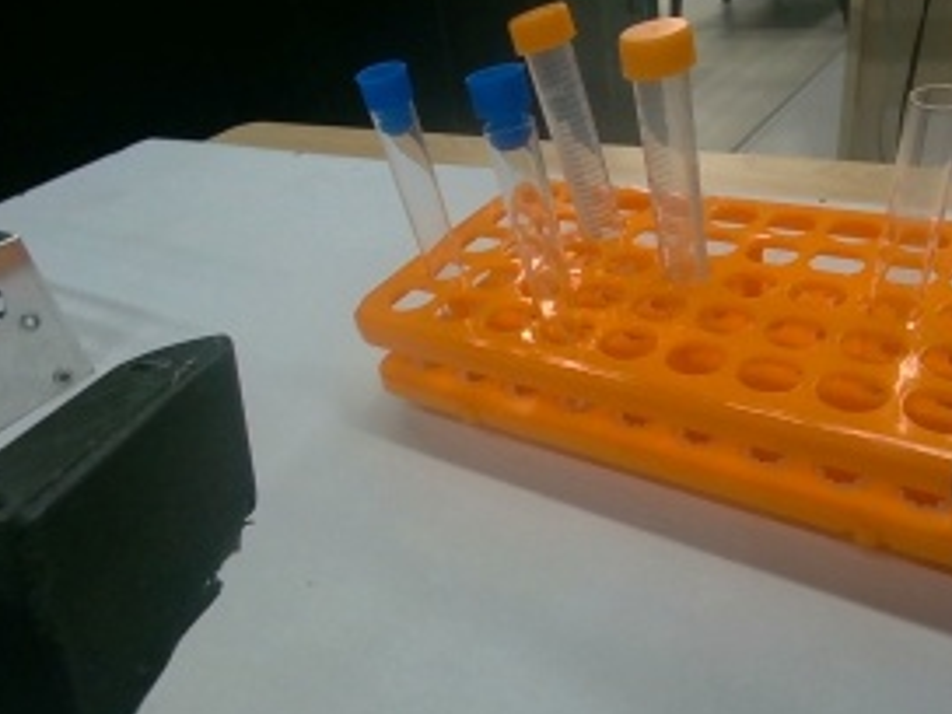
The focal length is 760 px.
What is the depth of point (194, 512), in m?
0.079
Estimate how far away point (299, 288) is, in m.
0.410
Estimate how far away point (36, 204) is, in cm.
58.7
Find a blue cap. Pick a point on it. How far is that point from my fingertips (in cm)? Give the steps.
Where the fingertips would meet: at (608, 415), depth ≈ 11.2 cm
Blue cap: at (502, 82), depth ≈ 25.0 cm
Forward = object depth − fingertip depth = 25.0 − 11.2 = 13.8 cm
Right of the fingertips ≈ -2.4 cm
Down from the fingertips ≈ -10.2 cm
Distance = √(forward² + right² + down²) = √(13.8² + (-2.4)² + (-10.2)²) = 17.3 cm
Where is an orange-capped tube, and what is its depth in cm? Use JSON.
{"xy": [659, 57], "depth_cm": 21.1}
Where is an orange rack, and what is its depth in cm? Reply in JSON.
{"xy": [754, 386], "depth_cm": 21.6}
